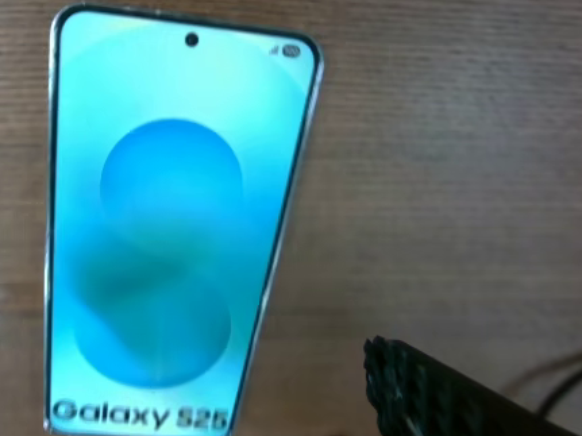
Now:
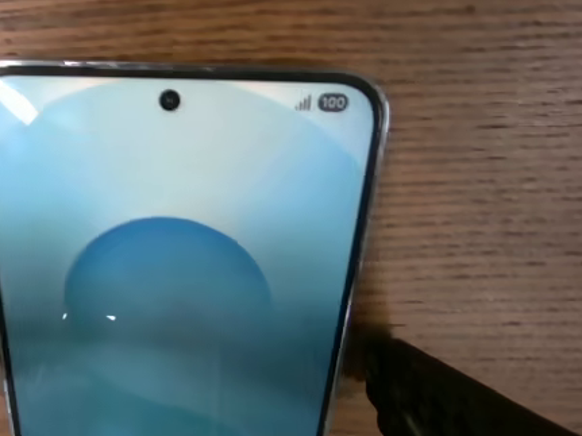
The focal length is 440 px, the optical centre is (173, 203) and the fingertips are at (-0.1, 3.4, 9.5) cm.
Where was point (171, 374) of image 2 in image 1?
[165, 241]
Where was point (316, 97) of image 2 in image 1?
[281, 46]
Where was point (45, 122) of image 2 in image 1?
[109, 47]
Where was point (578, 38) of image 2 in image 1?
[422, 18]
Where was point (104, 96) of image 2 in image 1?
[149, 33]
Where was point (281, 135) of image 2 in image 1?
[259, 71]
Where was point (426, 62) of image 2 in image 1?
[335, 25]
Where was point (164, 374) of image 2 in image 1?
[160, 240]
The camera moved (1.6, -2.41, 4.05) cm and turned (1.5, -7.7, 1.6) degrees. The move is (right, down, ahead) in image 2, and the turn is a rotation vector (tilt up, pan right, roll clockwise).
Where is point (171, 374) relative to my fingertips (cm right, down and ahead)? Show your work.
Same point in image 1: (165, 241)
Lens distortion: small
With the camera's turn undone = (165, 241) rotated by (-1.5, 7.7, -1.6) degrees = (226, 252)
Shift in y = 252 - 374 = -122 px
Pixels from centre = 252 - 203 = 49 px
Depth = (focal length * move down - pixels from centre * move ahead) / shift = (440 * (-2.41) - 49 * 4.05) / (-122) = (-1060.4 - 198.45) / (-122) = -1258.85 / (-122) = 10.3 cm
Right of the camera = (x - centre x) * depth / focal length = (171 - 173) * 10.3 / 440 = 0.0 cm
Down from the camera = (y - centre y) * depth / focal length = (374 - 203) * 10.3 / 440 = 4.0 cm
Offset = (right, down, depth) - fingertips = (0.0, 4.0, 10.3) - (-0.1, 3.4, 9.5) = (0.1, 0.6, 0.8) cm
Between the fingers? yes
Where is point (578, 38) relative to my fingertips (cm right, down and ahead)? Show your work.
Same point in image 1: (422, 18)
Lens distortion: small
With the camera's turn undone = (422, 18) rotated by (-1.5, 7.7, -1.6) degrees = (498, 7)
Shift in x = 498 - 578 = -80 px
Pixels from centre = 498 - 173 = 325 px
Depth = (focal length * move right - pixels from centre * move ahead) / shift = (440 * 1.6 - 325 * 4.05) / (-80) = (704 - 1316.25) / (-80) = -612.25 / (-80) = 7.7 cm
Right of the camera = (x - centre x) * depth / focal length = (578 - 173) * 7.7 / 440 = 7.1 cm
Down from the camera = (y - centre y) * depth / focal length = (38 - 203) * 7.7 / 440 = -2.9 cm
Offset = (right, down, depth) - fingertips = (7.1, -2.9, 7.7) - (-0.1, 3.4, 9.5) = (7.2, -6.3, -1.8) cm
Between the fingers? no
